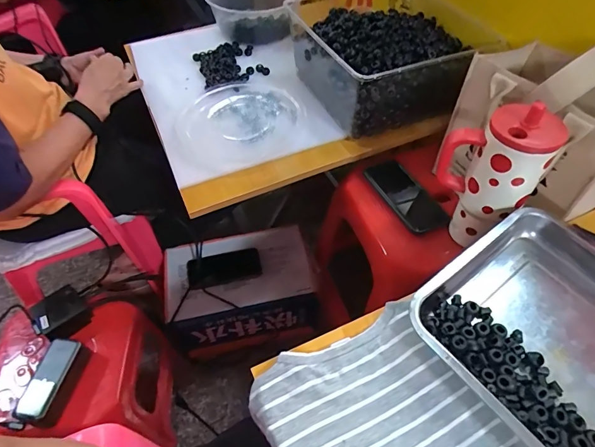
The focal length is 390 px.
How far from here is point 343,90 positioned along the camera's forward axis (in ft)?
2.23

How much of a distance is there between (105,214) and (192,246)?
0.728 ft

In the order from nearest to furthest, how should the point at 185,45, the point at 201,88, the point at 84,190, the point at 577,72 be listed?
the point at 577,72, the point at 84,190, the point at 201,88, the point at 185,45

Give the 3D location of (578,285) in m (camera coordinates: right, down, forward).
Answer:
(0.343, 0.075, 0.476)

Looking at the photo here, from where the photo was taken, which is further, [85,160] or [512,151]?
[85,160]

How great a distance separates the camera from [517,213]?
495 millimetres

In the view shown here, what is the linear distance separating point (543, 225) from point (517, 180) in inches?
2.68

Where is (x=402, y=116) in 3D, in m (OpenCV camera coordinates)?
(0.192, -0.196, 0.709)

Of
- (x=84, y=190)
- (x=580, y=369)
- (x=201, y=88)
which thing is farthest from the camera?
(x=201, y=88)

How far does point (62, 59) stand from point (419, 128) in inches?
28.45

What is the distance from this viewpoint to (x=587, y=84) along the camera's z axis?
464 millimetres

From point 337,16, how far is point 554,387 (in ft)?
2.23

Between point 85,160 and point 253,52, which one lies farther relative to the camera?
point 253,52

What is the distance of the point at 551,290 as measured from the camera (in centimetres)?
47.2

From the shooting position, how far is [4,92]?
60.9 cm

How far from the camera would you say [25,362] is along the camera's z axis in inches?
27.17

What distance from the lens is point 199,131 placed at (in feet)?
2.41

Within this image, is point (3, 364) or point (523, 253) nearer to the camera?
point (523, 253)

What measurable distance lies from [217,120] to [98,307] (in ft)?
1.37

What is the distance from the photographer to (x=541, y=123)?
1.500ft

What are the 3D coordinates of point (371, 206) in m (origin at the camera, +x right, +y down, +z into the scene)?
(0.131, -0.031, 0.688)

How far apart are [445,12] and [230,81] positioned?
0.46m

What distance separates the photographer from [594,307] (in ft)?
1.50
